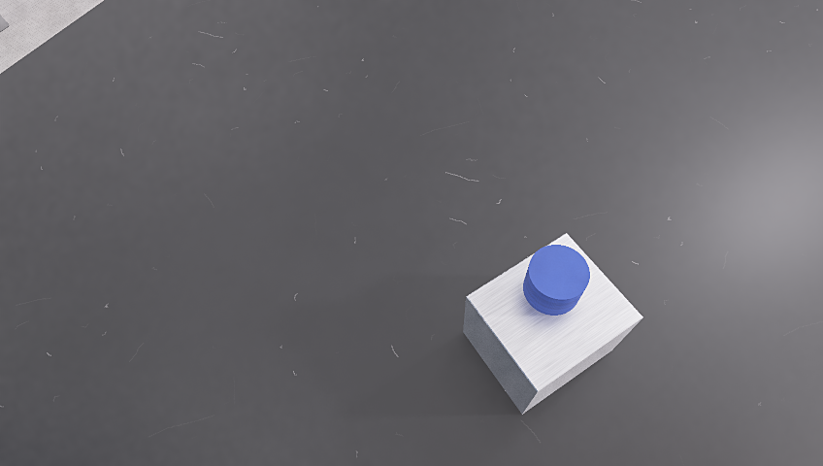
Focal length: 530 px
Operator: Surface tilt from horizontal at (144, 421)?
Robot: 0°.
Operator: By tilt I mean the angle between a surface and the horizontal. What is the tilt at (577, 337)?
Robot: 0°.
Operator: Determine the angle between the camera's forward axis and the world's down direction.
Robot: 29°.
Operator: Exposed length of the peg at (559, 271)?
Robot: 1 inch.
